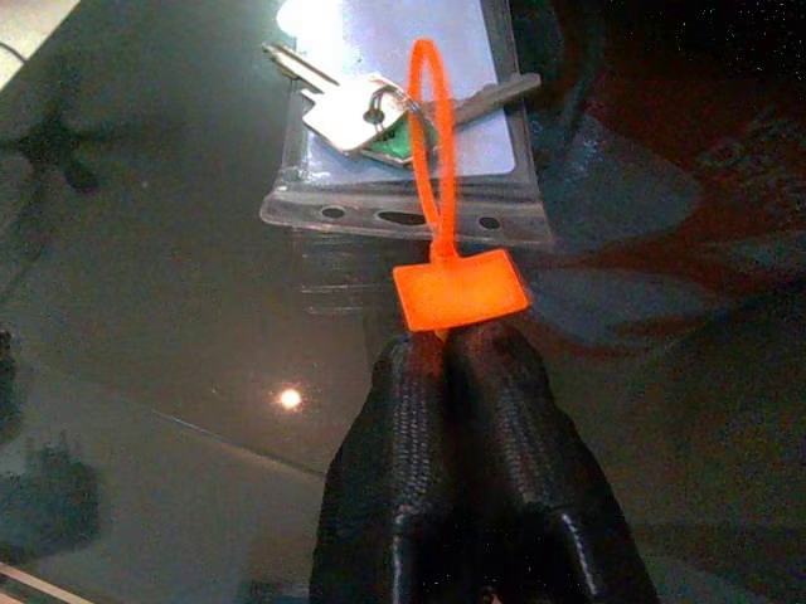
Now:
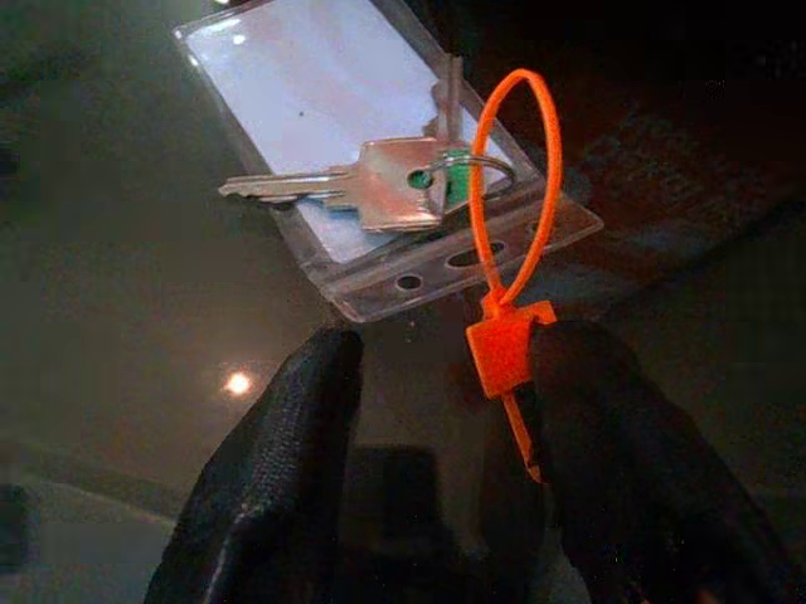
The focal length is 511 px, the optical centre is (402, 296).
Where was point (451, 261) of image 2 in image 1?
moved
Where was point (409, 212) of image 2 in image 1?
moved
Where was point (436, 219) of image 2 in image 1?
moved
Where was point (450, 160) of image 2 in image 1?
moved
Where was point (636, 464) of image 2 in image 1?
on the gripper
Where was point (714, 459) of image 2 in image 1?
on the gripper
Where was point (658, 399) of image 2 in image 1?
on the gripper
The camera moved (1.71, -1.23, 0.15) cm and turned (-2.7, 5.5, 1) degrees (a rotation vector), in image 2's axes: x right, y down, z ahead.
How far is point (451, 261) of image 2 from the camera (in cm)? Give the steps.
In image 1: it moved, so can't triangulate
Depth ≈ 12.4 cm
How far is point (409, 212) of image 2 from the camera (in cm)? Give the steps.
In image 1: it moved, so can't triangulate
Depth ≈ 12.3 cm
